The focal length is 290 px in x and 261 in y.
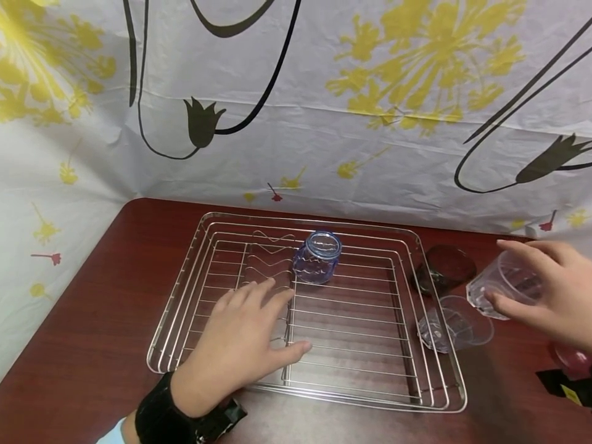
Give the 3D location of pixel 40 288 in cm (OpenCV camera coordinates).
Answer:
(-43.3, 12.5, 45.0)

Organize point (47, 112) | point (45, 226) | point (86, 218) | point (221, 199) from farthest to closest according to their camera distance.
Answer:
point (221, 199)
point (86, 218)
point (45, 226)
point (47, 112)

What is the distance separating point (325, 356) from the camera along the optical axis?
48.4cm

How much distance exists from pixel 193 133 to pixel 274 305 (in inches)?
14.75

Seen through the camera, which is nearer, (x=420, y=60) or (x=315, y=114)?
(x=420, y=60)

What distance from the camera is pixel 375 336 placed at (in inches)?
20.37

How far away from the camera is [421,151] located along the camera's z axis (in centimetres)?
53.4

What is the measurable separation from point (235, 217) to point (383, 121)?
1.166 feet

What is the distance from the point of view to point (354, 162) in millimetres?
559

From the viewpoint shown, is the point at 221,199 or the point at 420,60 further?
the point at 221,199

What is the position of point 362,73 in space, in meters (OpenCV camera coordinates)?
(0.095, -0.238, 0.430)

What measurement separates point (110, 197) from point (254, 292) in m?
0.461

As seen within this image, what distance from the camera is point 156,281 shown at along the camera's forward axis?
1.792ft

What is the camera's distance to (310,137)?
51.8cm

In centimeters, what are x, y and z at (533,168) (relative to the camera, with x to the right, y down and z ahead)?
(40.9, -10.3, 54.4)

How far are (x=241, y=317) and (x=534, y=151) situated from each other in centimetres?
54.8

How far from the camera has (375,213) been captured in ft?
2.224

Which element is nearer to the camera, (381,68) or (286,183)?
(381,68)

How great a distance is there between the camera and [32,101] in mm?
374

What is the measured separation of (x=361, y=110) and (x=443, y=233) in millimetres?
396

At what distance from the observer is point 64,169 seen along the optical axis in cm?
47.3

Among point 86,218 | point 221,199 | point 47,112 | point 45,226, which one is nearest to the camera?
point 47,112

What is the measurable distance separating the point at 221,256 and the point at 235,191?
16.7cm
